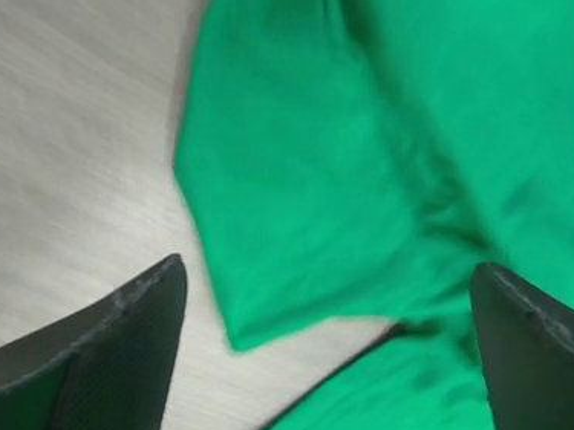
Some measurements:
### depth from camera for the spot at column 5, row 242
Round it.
Along the camera's viewing axis, the spot at column 5, row 242 is 25 centimeters out.

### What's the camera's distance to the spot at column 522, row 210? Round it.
In camera coordinates, the spot at column 522, row 210 has a depth of 28 centimeters.

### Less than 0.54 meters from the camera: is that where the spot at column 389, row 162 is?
yes

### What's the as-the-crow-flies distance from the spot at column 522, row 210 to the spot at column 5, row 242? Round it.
The Euclidean distance from the spot at column 522, row 210 to the spot at column 5, row 242 measures 23 centimeters.

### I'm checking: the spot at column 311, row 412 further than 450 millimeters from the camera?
no

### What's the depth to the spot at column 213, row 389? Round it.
The distance between the lens and the spot at column 213, row 389 is 30 centimeters.

